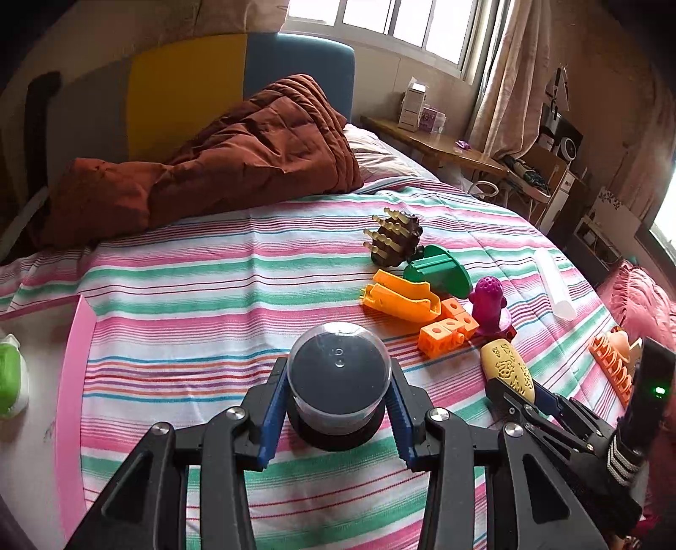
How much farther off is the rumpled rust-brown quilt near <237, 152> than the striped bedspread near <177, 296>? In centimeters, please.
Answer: 7.5
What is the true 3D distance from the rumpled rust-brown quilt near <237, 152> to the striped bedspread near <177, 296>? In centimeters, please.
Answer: 19.4
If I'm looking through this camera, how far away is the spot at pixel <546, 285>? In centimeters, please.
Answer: 31.0
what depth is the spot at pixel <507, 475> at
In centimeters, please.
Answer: 4.6
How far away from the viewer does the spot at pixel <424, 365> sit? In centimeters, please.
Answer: 19.8
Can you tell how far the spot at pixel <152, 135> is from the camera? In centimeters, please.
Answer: 51.7
